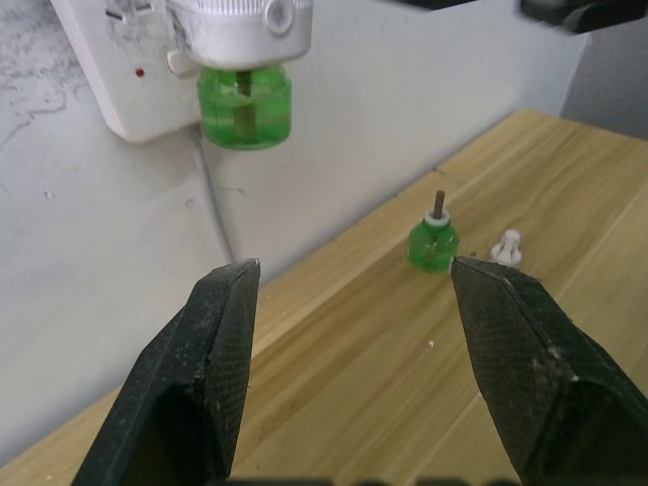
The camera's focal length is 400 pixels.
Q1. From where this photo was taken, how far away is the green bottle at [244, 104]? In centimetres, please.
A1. 18.0 cm

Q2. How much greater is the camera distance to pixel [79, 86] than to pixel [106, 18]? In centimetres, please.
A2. 2.8 cm

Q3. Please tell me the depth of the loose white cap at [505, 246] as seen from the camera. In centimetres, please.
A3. 34.8 cm

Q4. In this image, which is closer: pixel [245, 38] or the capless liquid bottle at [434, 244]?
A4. Pixel [245, 38]

